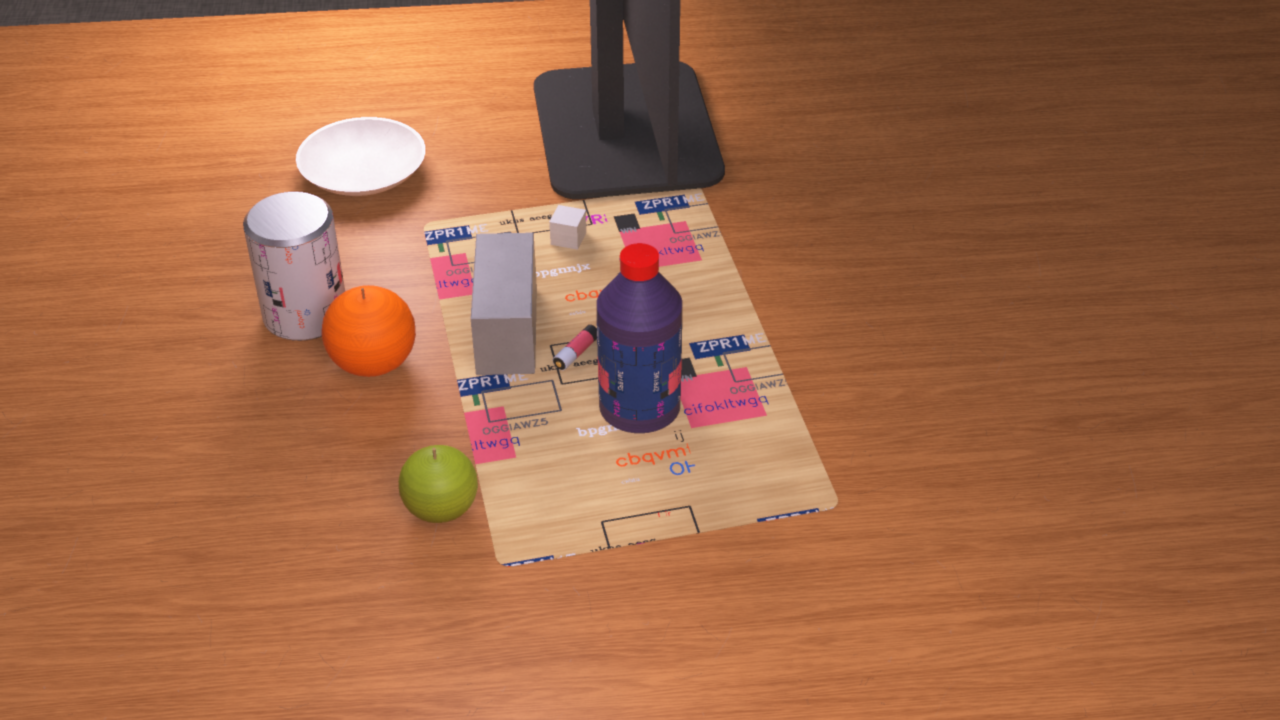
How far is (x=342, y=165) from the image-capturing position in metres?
1.581

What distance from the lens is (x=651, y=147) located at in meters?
1.592

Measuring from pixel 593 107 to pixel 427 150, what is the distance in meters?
0.172

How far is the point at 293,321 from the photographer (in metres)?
1.376

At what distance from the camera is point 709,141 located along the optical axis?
1.599 m

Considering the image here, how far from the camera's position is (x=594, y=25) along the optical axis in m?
1.535

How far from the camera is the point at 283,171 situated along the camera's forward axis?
158.0cm

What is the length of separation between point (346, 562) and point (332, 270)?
278mm

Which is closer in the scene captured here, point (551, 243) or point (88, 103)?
point (551, 243)

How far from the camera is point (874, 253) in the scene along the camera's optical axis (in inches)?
58.41

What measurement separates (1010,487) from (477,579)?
0.420m

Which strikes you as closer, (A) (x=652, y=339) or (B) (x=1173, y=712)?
(B) (x=1173, y=712)

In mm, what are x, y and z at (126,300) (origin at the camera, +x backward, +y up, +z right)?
(-1437, 53, -456)

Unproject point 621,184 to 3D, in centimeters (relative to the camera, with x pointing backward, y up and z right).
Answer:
(-154.7, 16.8, -1.8)

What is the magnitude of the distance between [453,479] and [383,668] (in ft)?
0.495

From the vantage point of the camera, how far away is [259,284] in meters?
1.364

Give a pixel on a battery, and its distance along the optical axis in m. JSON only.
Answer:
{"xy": [575, 347], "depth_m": 1.368}

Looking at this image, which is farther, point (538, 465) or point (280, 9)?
point (280, 9)

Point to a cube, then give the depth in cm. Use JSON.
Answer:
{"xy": [568, 227], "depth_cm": 147.3}
